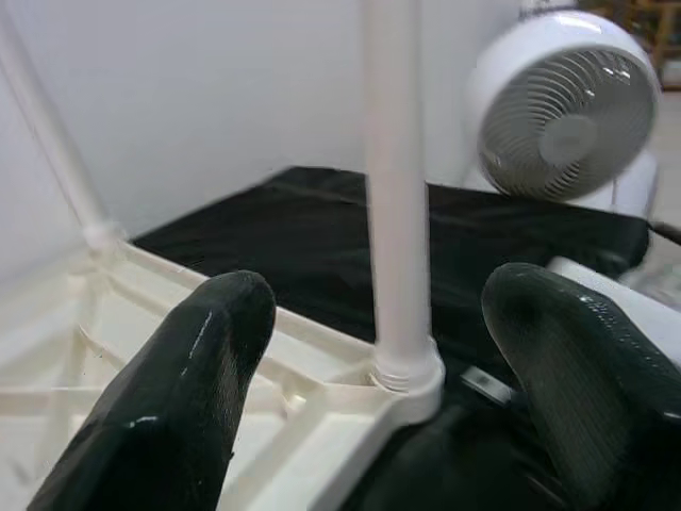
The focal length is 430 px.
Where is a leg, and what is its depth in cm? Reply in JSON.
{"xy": [395, 192], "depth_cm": 21.9}
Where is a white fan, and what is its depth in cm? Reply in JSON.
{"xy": [563, 105], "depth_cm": 55.0}
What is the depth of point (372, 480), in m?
0.266
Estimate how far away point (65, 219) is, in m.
0.452
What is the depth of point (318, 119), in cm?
77.0
